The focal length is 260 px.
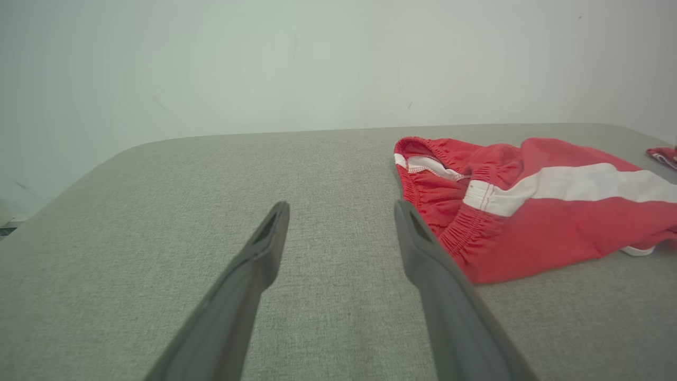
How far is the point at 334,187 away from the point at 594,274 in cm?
24.8

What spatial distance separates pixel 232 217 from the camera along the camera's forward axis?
0.256 metres

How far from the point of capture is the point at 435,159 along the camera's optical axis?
0.298 m

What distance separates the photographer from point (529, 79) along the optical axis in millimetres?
610

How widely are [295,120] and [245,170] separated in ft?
1.073

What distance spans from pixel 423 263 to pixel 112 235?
29.8cm

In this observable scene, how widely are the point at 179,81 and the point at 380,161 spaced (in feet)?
1.651

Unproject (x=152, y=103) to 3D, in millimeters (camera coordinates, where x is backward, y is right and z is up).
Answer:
(-567, -422, 223)

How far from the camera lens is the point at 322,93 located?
1.941 feet

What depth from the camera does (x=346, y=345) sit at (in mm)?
169

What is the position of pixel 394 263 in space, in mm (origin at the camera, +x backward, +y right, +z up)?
(-212, 47, -51)

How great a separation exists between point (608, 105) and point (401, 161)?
79.3 cm

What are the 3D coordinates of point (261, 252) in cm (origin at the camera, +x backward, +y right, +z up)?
(-8.0, -2.4, -1.6)

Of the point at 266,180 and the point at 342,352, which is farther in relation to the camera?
the point at 266,180

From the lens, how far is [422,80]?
0.594 meters

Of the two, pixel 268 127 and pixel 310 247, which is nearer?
pixel 310 247

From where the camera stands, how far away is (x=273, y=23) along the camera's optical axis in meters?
0.511

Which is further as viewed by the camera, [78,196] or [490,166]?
[78,196]

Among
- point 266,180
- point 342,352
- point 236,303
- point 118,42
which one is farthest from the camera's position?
point 118,42

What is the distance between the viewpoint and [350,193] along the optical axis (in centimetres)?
28.0

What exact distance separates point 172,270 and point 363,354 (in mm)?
168

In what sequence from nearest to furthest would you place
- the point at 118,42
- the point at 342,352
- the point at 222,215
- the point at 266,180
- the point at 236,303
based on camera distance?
the point at 236,303 < the point at 342,352 < the point at 222,215 < the point at 266,180 < the point at 118,42

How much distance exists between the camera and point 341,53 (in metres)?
0.551
